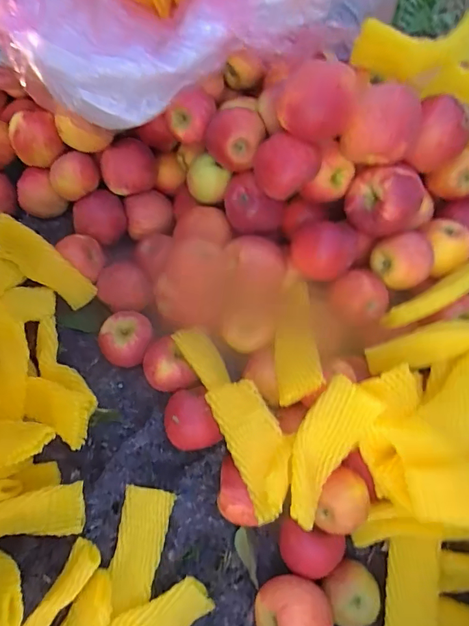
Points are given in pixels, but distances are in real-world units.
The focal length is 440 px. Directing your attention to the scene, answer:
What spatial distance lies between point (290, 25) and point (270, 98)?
8.8 cm

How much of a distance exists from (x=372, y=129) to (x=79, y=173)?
0.40 meters

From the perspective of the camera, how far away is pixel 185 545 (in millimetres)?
543

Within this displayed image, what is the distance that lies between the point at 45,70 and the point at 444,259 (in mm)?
548

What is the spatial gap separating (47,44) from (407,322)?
1.757 ft

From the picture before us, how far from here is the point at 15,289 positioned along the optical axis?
1.987ft

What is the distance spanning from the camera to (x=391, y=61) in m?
0.54

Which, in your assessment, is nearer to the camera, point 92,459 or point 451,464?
point 451,464

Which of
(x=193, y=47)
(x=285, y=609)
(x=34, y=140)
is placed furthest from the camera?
(x=34, y=140)

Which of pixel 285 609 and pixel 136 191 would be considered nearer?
pixel 285 609

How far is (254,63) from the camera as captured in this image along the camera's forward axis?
22.93 inches

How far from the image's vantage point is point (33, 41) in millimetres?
508

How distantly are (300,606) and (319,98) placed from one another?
21.68 inches

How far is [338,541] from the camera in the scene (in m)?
0.49

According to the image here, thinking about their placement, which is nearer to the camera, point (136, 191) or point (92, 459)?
point (92, 459)

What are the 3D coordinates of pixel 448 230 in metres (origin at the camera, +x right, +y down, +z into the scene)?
(0.280, -0.108, 0.574)

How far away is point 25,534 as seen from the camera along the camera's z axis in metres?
0.51

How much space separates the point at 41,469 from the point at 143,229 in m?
0.36

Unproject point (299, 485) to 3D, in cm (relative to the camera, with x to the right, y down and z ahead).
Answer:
(6.8, 17.8, 45.5)

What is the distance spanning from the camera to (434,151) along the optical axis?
0.53 m

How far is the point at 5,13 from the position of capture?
0.50m

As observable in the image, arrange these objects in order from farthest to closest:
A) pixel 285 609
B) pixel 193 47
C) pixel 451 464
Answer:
1. pixel 193 47
2. pixel 285 609
3. pixel 451 464

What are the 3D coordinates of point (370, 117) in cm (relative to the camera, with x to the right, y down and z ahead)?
(15.1, -21.6, 48.5)
